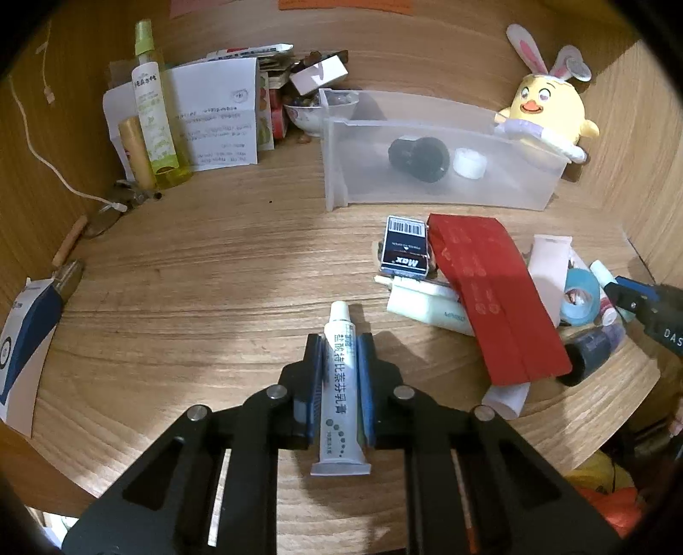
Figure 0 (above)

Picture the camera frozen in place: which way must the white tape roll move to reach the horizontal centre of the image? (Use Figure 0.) left
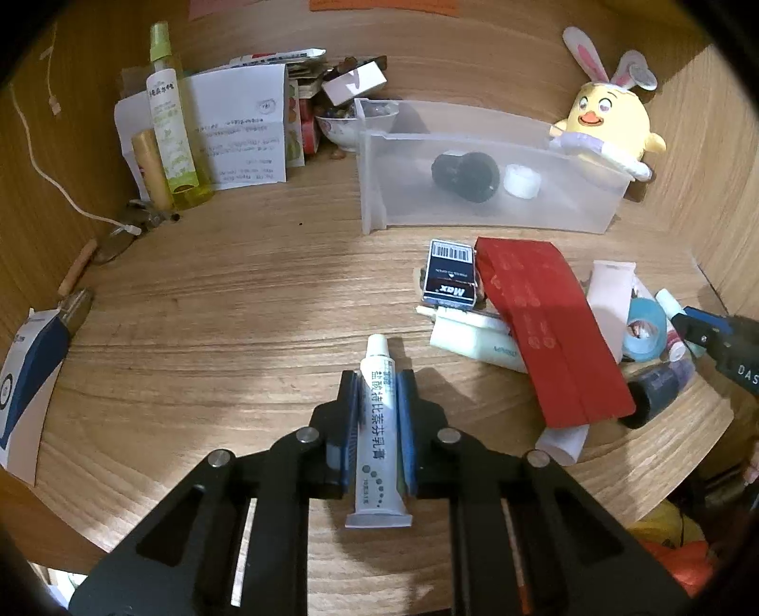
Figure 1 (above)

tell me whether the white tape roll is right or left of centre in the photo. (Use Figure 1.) right
